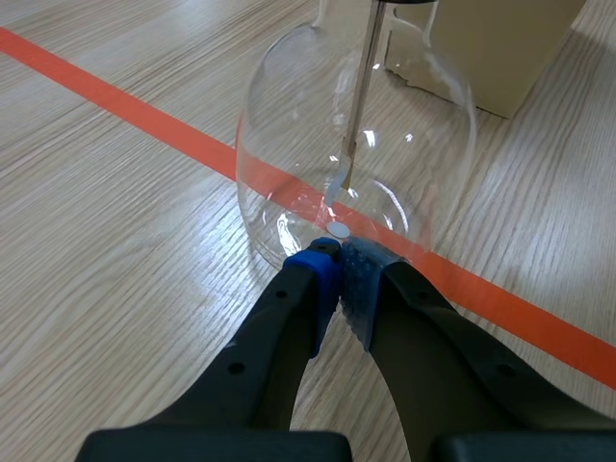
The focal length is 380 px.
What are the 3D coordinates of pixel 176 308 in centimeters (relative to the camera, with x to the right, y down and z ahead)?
(-5.8, 3.0, 16.4)

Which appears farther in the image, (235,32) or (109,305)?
(235,32)

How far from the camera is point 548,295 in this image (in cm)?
17.8

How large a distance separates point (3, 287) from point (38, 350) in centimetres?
3.7

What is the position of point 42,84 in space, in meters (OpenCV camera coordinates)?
(-0.176, -0.101, 0.245)

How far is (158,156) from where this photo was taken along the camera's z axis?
21.4 centimetres

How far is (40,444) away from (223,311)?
3.06 inches

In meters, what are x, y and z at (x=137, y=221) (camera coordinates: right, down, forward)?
(-0.087, -0.009, 0.188)

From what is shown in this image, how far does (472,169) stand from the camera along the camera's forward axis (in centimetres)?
22.5

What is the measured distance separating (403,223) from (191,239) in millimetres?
107

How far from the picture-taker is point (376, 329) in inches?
4.22

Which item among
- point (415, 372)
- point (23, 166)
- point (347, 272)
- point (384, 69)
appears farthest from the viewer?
point (384, 69)

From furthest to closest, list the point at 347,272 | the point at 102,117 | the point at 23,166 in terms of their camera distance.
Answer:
the point at 102,117 → the point at 23,166 → the point at 347,272

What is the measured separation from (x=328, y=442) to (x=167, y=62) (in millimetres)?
288

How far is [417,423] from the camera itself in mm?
88

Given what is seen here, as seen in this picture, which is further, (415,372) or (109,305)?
(109,305)

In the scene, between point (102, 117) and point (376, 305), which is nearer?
point (376, 305)

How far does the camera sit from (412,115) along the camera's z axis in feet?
0.818

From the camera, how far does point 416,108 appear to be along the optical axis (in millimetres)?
255

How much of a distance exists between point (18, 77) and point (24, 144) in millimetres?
70

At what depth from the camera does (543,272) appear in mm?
186

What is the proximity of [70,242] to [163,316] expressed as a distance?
0.063m

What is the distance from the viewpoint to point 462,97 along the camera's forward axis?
0.847ft
